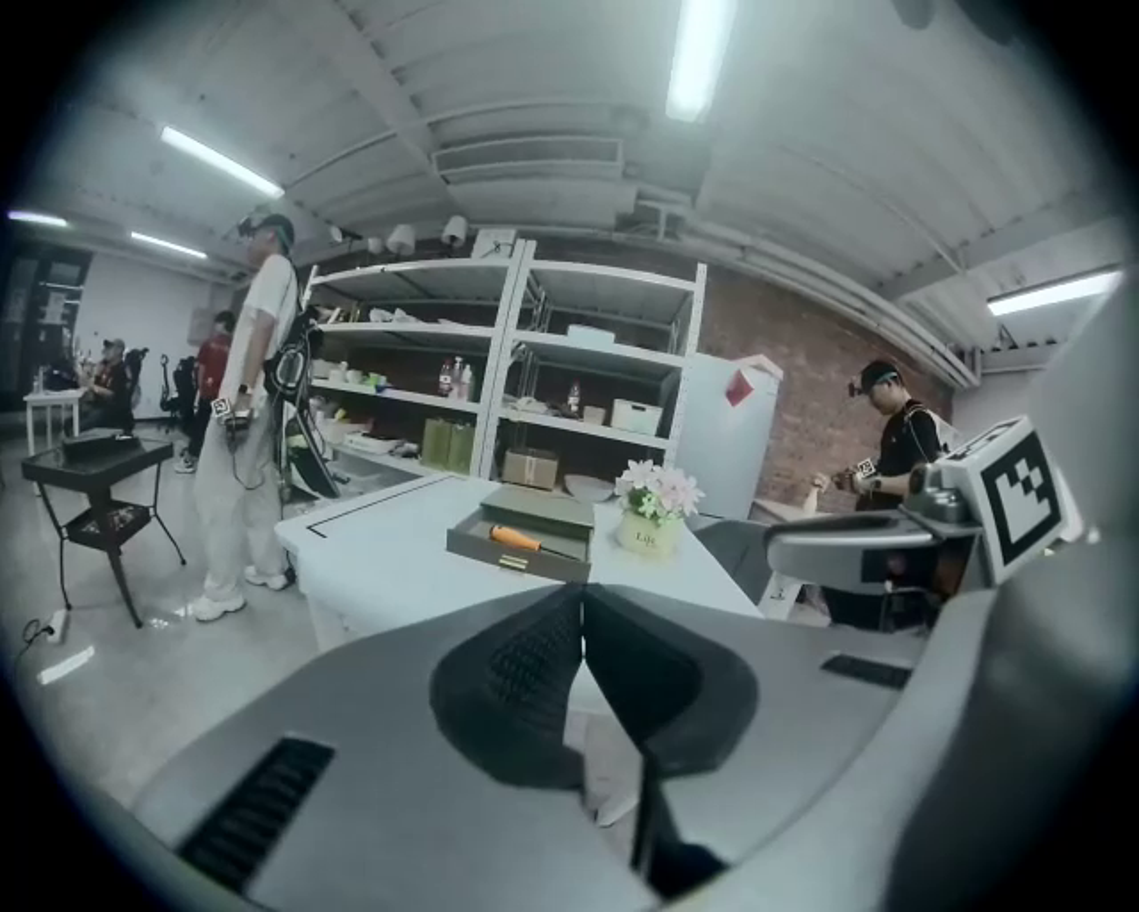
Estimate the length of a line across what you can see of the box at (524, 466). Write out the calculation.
Physical size ≈ 28.5 cm
Edges: (504, 463), (556, 472)
Size in the image = √((556 − 504)² + (472 − 463)²) = 53 px
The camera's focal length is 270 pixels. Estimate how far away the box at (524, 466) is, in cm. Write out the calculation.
Depth = focal length × physical size ÷ size in the image = 270 × 28.5 ÷ 53 = 145.2 cm
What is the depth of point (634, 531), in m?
0.547
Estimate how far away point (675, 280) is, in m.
1.207
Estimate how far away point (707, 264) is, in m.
1.779
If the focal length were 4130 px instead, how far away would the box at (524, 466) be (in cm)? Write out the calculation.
Depth = focal length × physical size ÷ size in the image = 4130 × 28.5 ÷ 53 = 2220.8 cm
